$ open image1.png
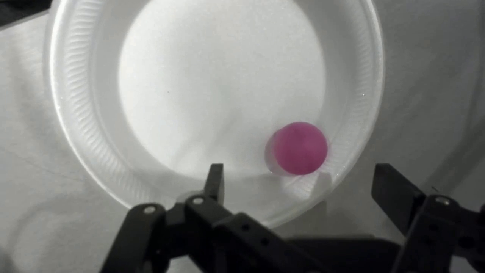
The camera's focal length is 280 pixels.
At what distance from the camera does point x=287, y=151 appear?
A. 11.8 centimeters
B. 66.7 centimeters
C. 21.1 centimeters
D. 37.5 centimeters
C
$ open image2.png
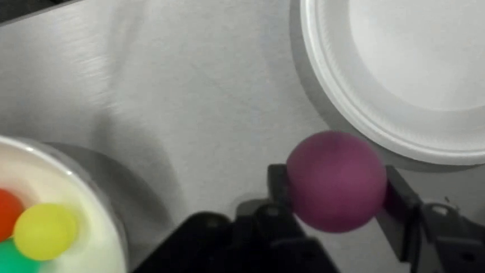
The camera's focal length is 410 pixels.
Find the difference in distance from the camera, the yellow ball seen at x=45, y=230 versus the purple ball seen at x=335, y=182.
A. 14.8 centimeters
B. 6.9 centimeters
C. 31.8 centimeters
A
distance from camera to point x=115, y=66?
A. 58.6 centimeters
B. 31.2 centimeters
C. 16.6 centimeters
B
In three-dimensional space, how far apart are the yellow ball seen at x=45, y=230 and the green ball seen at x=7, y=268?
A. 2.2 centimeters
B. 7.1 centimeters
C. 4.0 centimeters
C
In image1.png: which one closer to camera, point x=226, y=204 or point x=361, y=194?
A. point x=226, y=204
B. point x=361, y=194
A
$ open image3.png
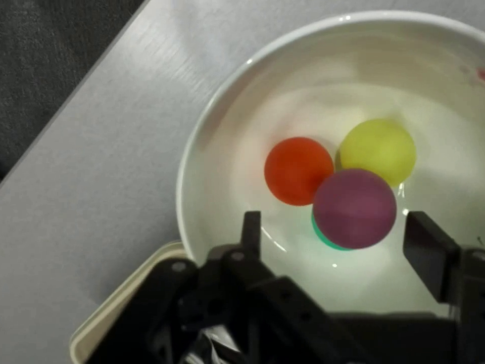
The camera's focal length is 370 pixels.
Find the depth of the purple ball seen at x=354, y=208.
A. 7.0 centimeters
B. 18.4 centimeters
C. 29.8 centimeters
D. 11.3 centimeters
B
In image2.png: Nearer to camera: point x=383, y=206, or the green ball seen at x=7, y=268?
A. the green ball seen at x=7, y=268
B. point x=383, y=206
B
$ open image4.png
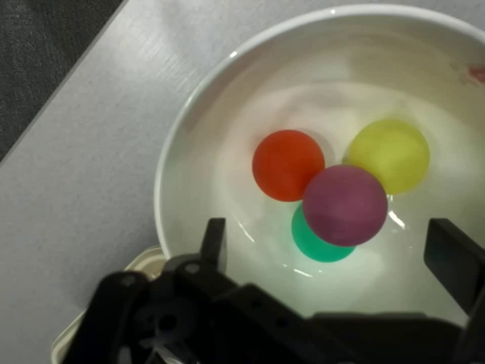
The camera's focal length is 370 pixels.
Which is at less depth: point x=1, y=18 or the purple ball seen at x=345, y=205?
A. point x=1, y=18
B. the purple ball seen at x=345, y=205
B
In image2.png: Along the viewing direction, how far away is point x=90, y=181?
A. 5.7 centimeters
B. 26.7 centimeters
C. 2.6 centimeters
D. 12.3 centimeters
B
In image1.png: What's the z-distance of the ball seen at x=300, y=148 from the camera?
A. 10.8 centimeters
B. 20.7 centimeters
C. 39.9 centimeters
B
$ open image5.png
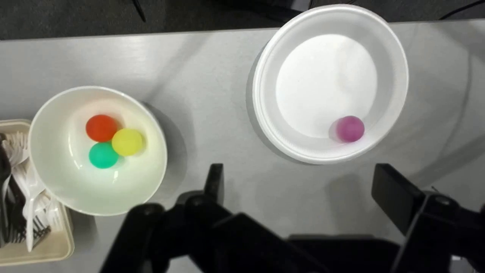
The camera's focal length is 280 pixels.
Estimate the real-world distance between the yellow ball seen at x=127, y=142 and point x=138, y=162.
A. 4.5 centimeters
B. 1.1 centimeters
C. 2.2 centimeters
A
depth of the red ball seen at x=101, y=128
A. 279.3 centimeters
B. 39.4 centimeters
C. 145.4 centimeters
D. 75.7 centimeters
B
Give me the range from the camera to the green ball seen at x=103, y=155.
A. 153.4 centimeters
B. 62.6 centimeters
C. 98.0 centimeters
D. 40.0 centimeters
D
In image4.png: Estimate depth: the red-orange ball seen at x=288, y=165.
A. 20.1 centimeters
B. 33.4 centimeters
A
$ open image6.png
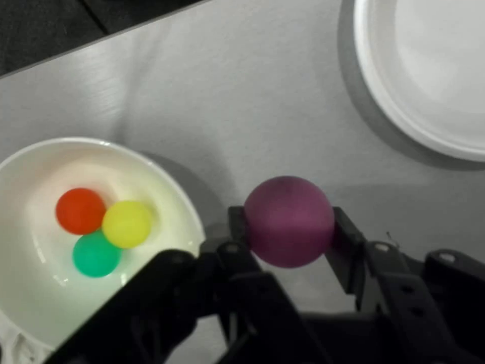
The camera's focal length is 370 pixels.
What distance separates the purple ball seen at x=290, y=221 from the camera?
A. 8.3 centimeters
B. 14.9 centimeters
B
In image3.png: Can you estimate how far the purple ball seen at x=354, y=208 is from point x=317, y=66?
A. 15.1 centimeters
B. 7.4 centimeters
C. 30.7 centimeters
B
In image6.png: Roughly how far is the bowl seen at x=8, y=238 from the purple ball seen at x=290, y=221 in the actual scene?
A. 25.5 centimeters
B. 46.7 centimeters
A
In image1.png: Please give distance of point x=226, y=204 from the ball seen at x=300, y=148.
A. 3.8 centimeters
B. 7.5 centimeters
B
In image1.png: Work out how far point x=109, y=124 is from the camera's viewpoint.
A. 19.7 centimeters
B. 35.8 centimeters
A
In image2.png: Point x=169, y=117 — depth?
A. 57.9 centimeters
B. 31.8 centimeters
B
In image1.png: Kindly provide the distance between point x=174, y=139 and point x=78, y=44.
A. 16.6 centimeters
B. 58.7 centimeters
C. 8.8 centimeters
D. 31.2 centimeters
C
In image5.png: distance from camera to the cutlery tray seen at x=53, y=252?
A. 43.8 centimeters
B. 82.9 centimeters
A
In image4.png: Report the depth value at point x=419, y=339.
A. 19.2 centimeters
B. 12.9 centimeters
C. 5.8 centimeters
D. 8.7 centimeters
D
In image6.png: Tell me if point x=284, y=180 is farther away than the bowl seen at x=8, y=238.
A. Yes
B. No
B
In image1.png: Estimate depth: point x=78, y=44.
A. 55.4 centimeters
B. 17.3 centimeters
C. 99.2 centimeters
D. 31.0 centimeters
B
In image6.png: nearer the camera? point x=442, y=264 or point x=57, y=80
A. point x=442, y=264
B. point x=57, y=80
A
